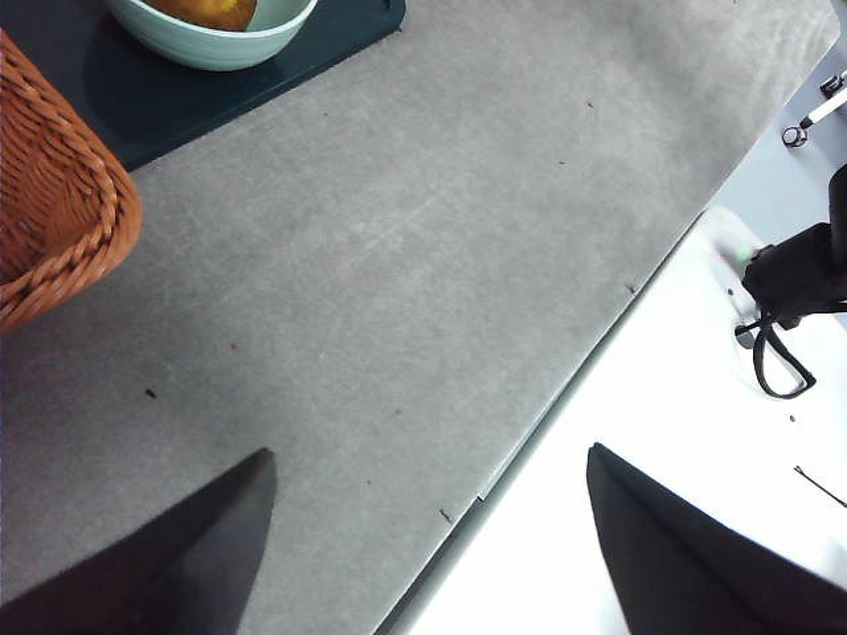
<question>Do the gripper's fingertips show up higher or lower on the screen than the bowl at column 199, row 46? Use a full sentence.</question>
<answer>The gripper's fingertips are lower in the shot.</answer>
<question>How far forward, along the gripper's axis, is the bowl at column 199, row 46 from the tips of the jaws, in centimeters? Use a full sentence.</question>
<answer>The along-axis distance from the fingertips to the bowl works out to 22.5cm.</answer>
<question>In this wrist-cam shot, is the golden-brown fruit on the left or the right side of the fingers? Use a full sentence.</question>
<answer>Aligning the TCP with the golden-brown fruit requires a shift to the left.</answer>
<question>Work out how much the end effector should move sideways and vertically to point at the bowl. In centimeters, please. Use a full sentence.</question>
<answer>The in-plane displacement between the gripper axis and the bowl amounts to 11.8cm left and 9.2cm up.</answer>
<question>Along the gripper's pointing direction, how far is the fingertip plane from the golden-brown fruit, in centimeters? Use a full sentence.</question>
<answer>The along-axis distance from the fingertips to the golden-brown fruit works out to 25.9cm.</answer>
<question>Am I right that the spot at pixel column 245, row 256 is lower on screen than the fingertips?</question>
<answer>No.</answer>
